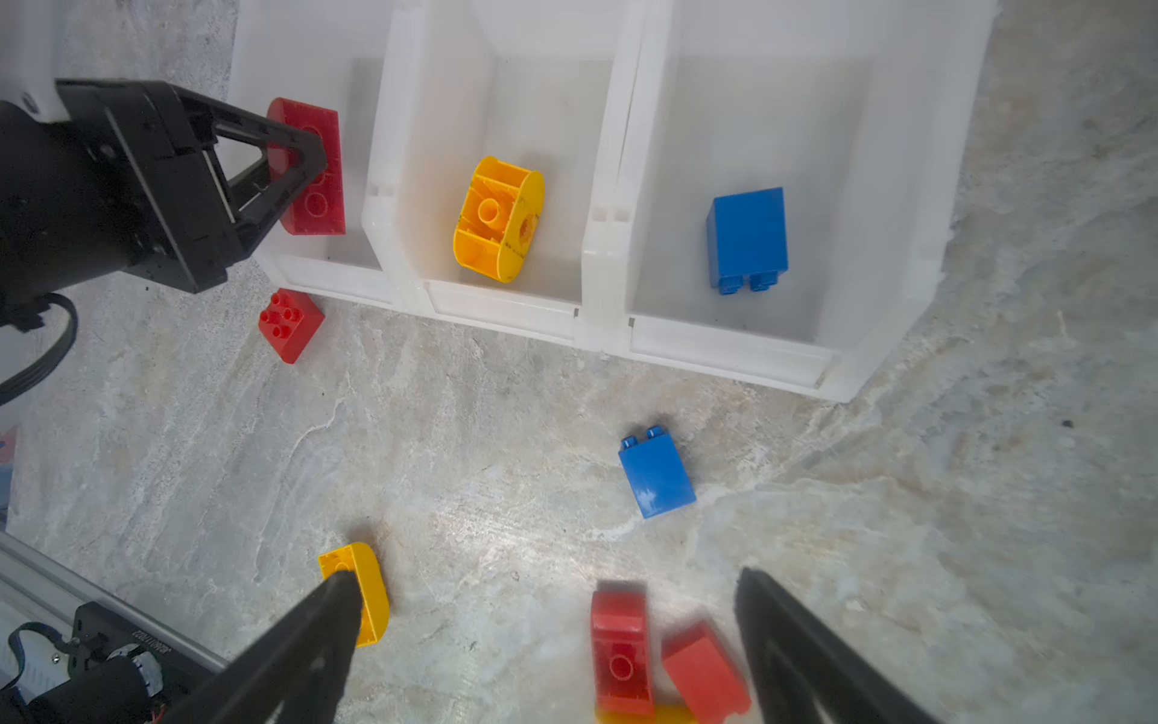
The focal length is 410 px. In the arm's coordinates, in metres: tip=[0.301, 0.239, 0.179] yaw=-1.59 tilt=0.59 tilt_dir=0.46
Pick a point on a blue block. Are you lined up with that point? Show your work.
Blue block: at (748, 239)
Going straight down, the gripper lands at: (620, 467)
Gap right in the picture ≈ 0.067 m
Gap up in the picture ≈ 0.112 m
Picture right, in the arm's axes = (cos(yaw), sin(yaw)) = (cos(-1.59), sin(-1.59)) = (-0.019, -1.000)
Picture up, in the arm's axes = (-sin(yaw), cos(yaw)) = (1.000, -0.019)
Move = gap right × picture right + gap up × picture up = 0.067 × (-0.019, -1.000) + 0.112 × (1.000, -0.019) = (0.111, -0.069) m
Target = tip + move = (0.301, 0.239) + (0.111, -0.069) = (0.412, 0.170) m
Distance to move = √(0.111² + (-0.069)²) = 0.131 m
Lined up (within 0.02 m)? 0.131 ≥ 0.02, so no
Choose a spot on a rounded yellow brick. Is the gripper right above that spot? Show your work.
Rounded yellow brick: at (498, 219)
Going straight down, the gripper lands at: (620, 467)
Gap right in the picture ≈ -0.064 m
Gap up in the picture ≈ 0.133 m
Picture right, in the arm's axes = (cos(yaw), sin(yaw)) = (cos(-1.59), sin(-1.59)) = (-0.019, -1.000)
Picture up, in the arm's axes = (-sin(yaw), cos(yaw)) = (1.000, -0.019)
Move = gap right × picture right + gap up × picture up = -0.064 × (-0.019, -1.000) + 0.133 × (1.000, -0.019) = (0.134, 0.061) m
Target = tip + move = (0.301, 0.239) + (0.134, 0.061) = (0.435, 0.300) m
Distance to move = √(0.134² + 0.061²) = 0.147 m
Lined up (within 0.02 m)? 0.147 ≥ 0.02, so no
